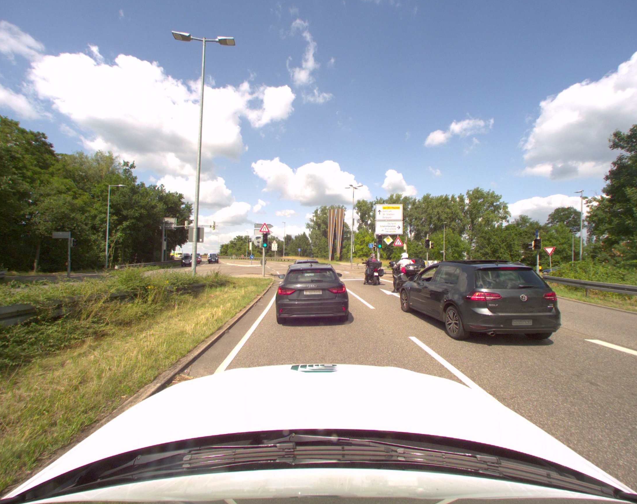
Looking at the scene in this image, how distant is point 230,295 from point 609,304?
13.3m

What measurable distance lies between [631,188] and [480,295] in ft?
79.7

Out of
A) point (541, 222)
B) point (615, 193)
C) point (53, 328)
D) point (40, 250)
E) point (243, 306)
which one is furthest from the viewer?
point (541, 222)

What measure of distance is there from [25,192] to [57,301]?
1040 inches

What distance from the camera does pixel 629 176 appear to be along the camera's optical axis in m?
21.4

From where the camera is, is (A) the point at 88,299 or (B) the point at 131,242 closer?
(A) the point at 88,299

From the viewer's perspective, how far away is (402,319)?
690 centimetres

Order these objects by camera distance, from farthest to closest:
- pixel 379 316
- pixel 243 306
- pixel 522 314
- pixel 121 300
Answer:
pixel 243 306, pixel 379 316, pixel 121 300, pixel 522 314

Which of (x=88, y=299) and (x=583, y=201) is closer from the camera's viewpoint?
(x=88, y=299)

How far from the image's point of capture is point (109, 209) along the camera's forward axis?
29669mm

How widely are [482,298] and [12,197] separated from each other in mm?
22668

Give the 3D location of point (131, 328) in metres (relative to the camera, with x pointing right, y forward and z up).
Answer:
(-3.41, 5.00, -1.37)

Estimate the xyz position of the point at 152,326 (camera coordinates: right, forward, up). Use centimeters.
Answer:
(-332, 548, -147)

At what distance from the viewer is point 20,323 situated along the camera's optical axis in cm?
378

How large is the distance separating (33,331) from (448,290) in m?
6.86

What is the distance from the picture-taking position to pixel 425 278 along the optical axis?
7.39m

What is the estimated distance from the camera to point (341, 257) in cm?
6450

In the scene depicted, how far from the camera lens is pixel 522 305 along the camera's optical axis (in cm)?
482

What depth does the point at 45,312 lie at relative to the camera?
4.15 m

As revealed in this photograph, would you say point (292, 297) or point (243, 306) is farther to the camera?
point (243, 306)

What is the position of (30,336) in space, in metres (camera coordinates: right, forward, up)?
(-3.90, 3.67, -1.13)

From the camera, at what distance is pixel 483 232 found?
81.2 metres

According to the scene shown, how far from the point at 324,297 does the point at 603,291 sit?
12.9 metres
